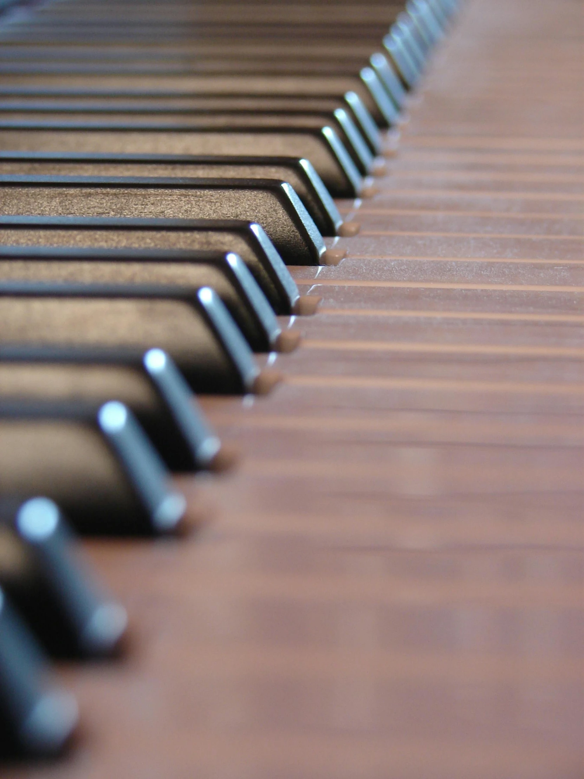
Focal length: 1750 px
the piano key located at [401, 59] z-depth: 37.9 centimetres
